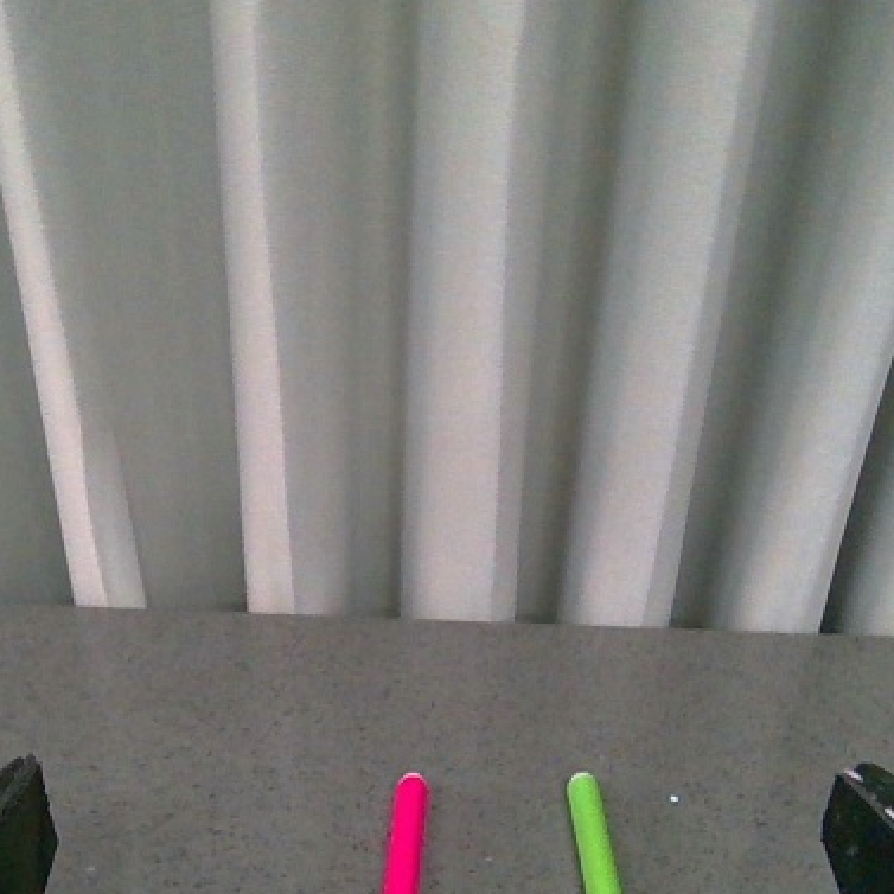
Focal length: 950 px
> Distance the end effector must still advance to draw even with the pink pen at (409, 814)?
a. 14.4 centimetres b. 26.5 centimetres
b. 26.5 centimetres
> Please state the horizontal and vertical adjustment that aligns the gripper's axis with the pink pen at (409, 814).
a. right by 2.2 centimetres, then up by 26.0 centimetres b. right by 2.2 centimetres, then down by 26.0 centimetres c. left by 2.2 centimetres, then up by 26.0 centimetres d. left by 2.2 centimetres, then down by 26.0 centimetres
b. right by 2.2 centimetres, then down by 26.0 centimetres
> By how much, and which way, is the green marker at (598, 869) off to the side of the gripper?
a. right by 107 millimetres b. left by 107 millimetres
a. right by 107 millimetres
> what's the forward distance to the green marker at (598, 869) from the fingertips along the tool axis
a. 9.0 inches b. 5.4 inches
a. 9.0 inches
